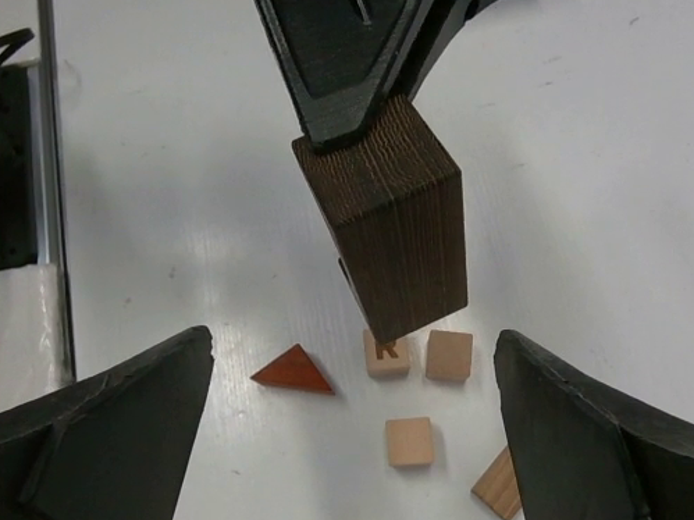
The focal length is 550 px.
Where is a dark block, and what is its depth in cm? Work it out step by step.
Location: (395, 214)
Edges: (335, 243), (462, 189)
Span in pixels = √((462 − 335)² + (243 − 189)²) = 138 px
Physical span ≈ 2.9 cm
Depth = focal length × physical span ÷ span in pixels = 550 × 2.9 ÷ 138 = 11.6 cm
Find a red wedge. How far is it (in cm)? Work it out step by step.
Location: (291, 370)
Edges: (292, 388), (299, 344)
Span in pixels = √((299 − 292)² + (388 − 344)²) = 45 px
Physical span ≈ 3.1 cm
Depth = focal length × physical span ÷ span in pixels = 550 × 3.1 ÷ 45 = 37.9 cm
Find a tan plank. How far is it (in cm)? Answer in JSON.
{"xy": [499, 485], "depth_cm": 36.4}
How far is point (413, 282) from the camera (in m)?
0.14
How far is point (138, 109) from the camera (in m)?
0.49
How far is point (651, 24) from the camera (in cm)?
49.7
